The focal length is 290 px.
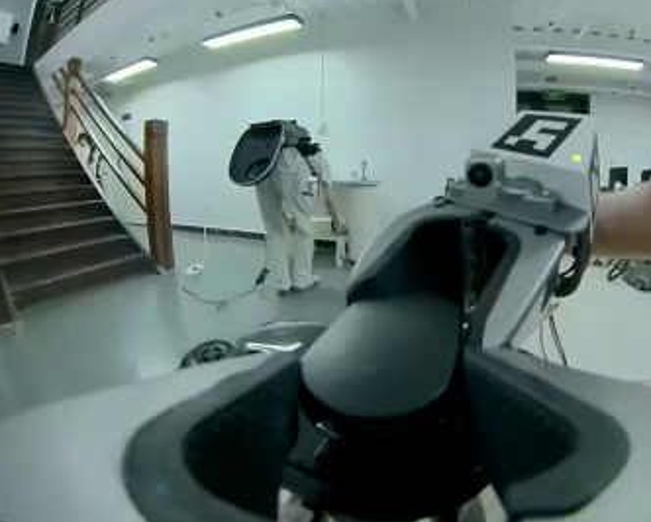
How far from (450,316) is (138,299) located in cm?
234.7

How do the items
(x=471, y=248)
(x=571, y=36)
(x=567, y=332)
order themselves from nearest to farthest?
1. (x=471, y=248)
2. (x=567, y=332)
3. (x=571, y=36)

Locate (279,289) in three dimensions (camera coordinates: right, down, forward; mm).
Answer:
(-333, 207, 2175)

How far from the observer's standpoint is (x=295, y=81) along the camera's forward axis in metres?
2.864

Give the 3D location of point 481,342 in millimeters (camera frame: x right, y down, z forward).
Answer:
(62, 35, 110)

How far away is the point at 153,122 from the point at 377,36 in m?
2.253

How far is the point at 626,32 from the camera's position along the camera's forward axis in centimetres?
157.2

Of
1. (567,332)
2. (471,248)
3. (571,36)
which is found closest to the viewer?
(471,248)

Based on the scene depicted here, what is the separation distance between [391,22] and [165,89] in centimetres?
327.1

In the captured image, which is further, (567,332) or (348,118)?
(348,118)

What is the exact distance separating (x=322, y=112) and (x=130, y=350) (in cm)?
262.9

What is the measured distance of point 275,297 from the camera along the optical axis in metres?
2.080

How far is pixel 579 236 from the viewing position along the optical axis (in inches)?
5.35

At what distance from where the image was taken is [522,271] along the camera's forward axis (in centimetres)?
12.6

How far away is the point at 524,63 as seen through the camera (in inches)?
108.18

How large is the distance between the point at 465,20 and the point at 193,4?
2.773m

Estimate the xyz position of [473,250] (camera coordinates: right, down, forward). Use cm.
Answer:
(9.9, -0.5, 18.2)

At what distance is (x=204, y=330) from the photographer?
5.497ft

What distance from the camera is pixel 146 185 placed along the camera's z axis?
2.339 meters

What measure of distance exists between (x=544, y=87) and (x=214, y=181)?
4820 mm

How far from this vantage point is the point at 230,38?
8.062ft

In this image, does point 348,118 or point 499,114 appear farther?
point 348,118

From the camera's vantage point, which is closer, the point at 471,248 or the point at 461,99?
the point at 471,248
